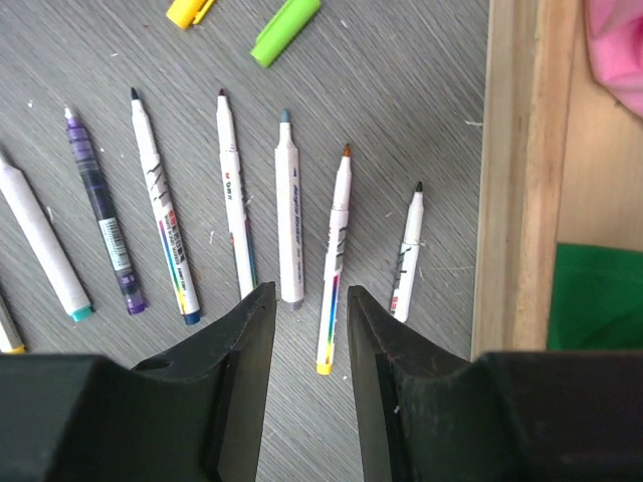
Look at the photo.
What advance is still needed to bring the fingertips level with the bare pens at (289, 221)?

2.7 inches in the pointing direction.

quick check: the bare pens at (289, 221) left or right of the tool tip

Should be left.

